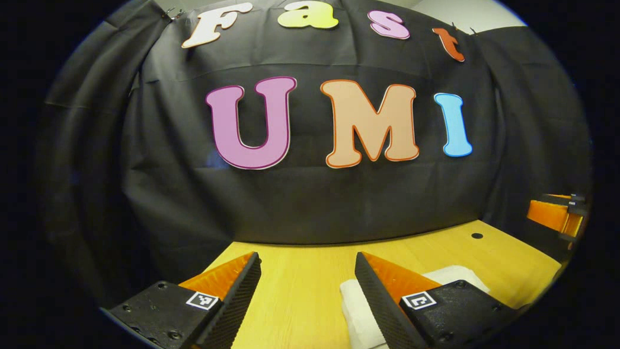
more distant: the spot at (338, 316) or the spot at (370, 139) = spot at (370, 139)
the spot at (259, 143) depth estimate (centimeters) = 54
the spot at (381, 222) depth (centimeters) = 62
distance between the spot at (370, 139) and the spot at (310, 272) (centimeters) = 51
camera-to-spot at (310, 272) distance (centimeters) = 53
